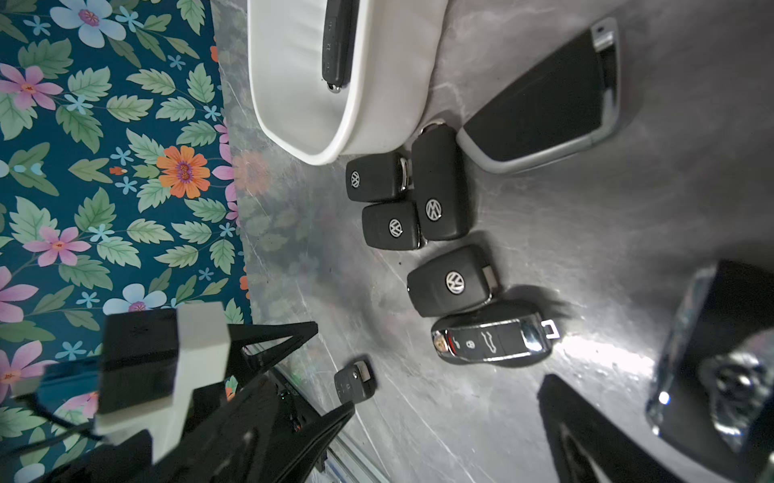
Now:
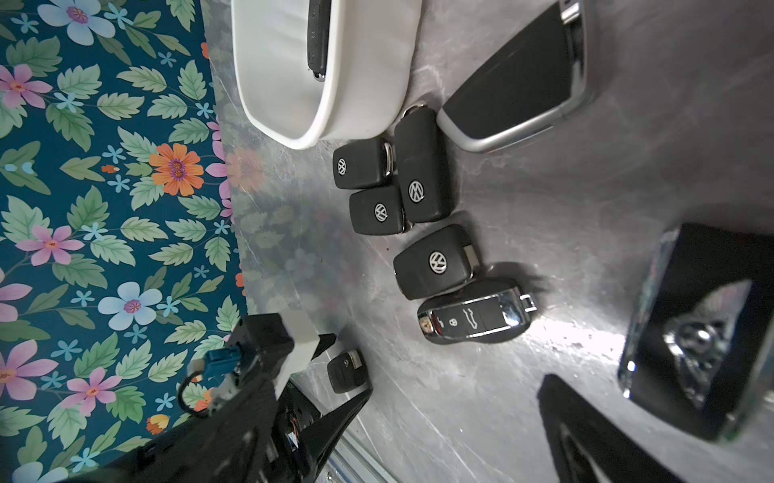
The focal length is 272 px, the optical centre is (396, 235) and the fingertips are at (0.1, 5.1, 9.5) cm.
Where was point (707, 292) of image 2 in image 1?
[748, 335]
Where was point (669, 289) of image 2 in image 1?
[705, 328]
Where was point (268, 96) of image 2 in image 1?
[282, 107]
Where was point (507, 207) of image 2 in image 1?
[528, 230]
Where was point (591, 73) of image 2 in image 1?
[624, 103]
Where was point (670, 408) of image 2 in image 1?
[704, 449]
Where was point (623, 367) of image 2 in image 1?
[652, 400]
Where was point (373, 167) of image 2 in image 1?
[388, 182]
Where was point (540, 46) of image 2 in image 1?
[570, 73]
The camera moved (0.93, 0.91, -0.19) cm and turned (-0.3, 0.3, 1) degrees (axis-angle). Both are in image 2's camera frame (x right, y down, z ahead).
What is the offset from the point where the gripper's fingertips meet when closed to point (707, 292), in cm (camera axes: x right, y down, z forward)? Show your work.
In image 1: (748, 335)
Lens distortion: small
Corrected for the turn = (748, 335) rotated by (0.3, -0.3, -1) degrees = (745, 327)
Disparity in x = 745 - 707 = 38 px
Pixels from centre = 745 - 396 = 349 px
Depth = (focal length · move right - pixels from centre · move ahead) / disparity = (272 · 0.93 - 349 · (-0.19)) / 38 = (252.96 - (-66.31)) / 38 = 319.27 / 38 = 8.4 cm
Right of the camera = (x - centre x) · depth / focal length = (707 - 396) · 8.4 / 272 = 9.6 cm
Down from the camera = (y - centre y) · depth / focal length = (292 - 235) · 8.4 / 272 = 1.8 cm
Offset = (right, down, depth) - fingertips = (9.6, 1.8, 8.4) - (0.1, 5.1, 9.5) = (9.5, -3.3, -1.1) cm
Is that point where the fingertips would close? no
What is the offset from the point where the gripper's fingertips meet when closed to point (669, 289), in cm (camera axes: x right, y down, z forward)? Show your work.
In image 1: (705, 328)
Lens distortion: small
Corrected for the turn = (705, 328) rotated by (0.3, -0.3, -1) degrees = (703, 321)
Disparity in x = 703 - 669 = 34 px
Pixels from centre = 703 - 396 = 307 px
Depth = (focal length · move right - pixels from centre · move ahead) / disparity = (272 · 0.93 - 307 · (-0.19)) / 34 = (252.96 - (-58.33)) / 34 = 311.29 / 34 = 9.2 cm
Right of the camera = (x - centre x) · depth / focal length = (669 - 396) · 9.2 / 272 = 9.2 cm
Down from the camera = (y - centre y) · depth / focal length = (289 - 235) · 9.2 / 272 = 1.8 cm
Offset = (right, down, depth) - fingertips = (9.2, 1.8, 9.2) - (0.1, 5.1, 9.5) = (9.1, -3.3, -0.3) cm
Is that point where the fingertips would close? no
